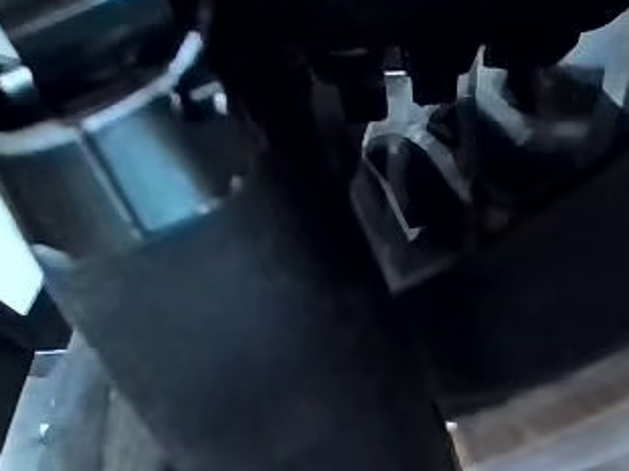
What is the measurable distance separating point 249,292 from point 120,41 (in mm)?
26

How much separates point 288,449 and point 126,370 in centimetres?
2.1

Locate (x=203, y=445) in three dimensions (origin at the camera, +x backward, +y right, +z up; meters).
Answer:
(-0.071, -0.013, -0.024)

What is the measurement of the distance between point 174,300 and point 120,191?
12 millimetres

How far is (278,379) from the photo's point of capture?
6.8 centimetres

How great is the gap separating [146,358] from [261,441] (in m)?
0.02

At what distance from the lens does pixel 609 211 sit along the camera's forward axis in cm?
9.6

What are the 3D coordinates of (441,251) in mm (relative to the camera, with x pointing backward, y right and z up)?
(-108, 23, -3)

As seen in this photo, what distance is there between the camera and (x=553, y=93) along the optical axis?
11.1cm

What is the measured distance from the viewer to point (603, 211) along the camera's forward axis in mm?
96

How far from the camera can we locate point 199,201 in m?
0.06

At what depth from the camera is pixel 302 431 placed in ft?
0.24

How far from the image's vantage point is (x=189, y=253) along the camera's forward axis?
0.06 meters

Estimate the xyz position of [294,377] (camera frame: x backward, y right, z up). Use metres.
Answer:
(-0.069, -0.002, -0.016)

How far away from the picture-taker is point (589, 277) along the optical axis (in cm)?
9.8

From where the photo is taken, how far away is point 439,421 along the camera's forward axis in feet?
0.29
